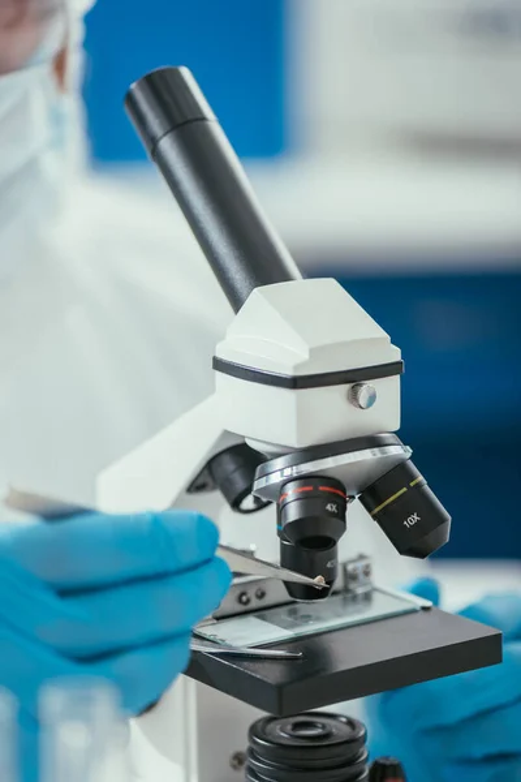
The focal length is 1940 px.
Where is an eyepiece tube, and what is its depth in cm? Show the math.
Position in the image: (209, 183)
Opposite edges: (149, 73), (263, 284)
Size in pixels = √((263 - 149)² + (284 - 73)²) = 240 px
Physical size ≈ 9.3 cm
Depth = focal length · physical size / size in pixels = 1940 · 9.3 / 240 = 75.2 cm
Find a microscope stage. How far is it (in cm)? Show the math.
Position in the image: (353, 661)
Opposite edges: (186, 674), (499, 637)
Size in pixels = √((499 - 186)² + (674 - 637)²) = 315 px
Physical size ≈ 11.4 cm
Depth = focal length · physical size / size in pixels = 1940 · 11.4 / 315 = 70.2 cm
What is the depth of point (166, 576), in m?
0.66
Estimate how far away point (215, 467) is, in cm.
74.8
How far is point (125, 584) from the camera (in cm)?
65.0
